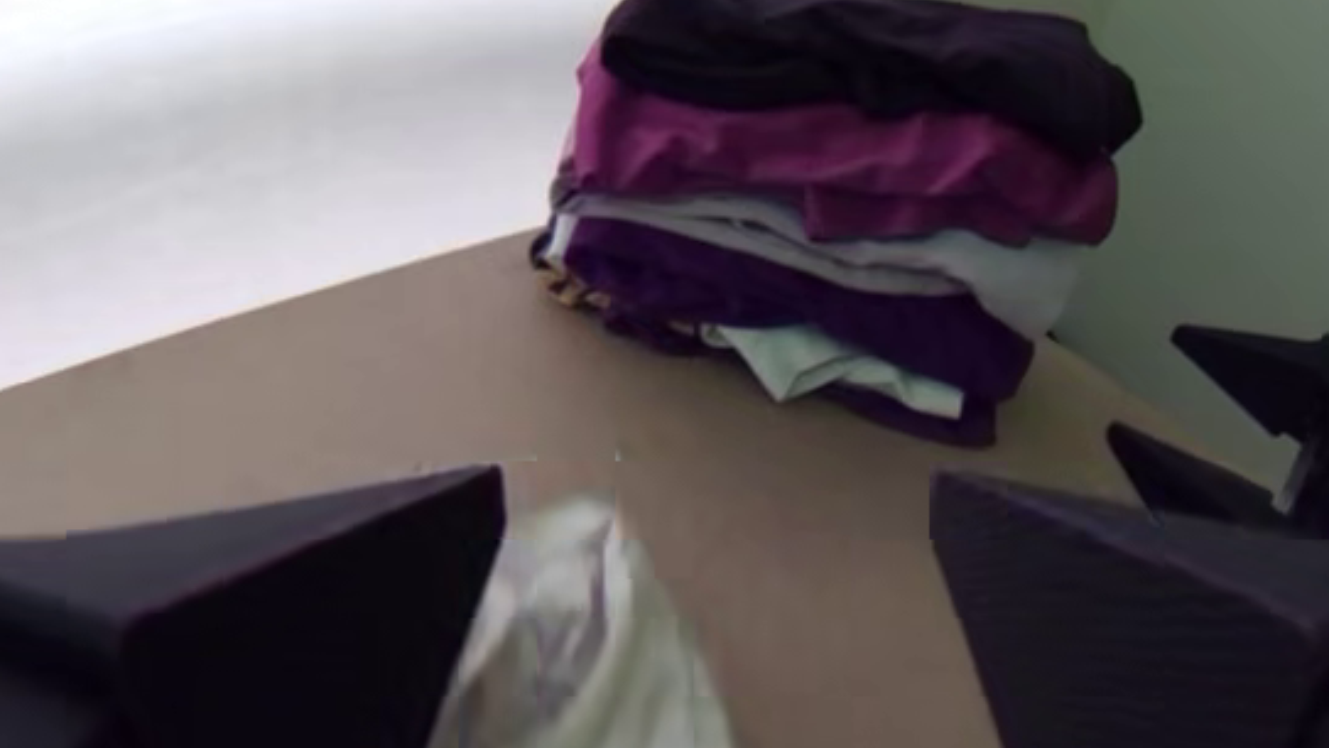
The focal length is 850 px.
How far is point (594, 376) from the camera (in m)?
0.513
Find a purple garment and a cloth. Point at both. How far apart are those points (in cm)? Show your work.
Purple garment: at (677, 280), depth ≈ 49.9 cm
Cloth: at (727, 45), depth ≈ 46.1 cm
Gap in the image plane ≈ 13.5 cm
Depth gap = 49.9 - 46.1 = 3.8 cm
Distance = √(gap in the image plane² + depth gap²) = √(13.5² + 3.8²) = 14.0 cm
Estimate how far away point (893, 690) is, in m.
0.362
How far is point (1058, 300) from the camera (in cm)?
46.8
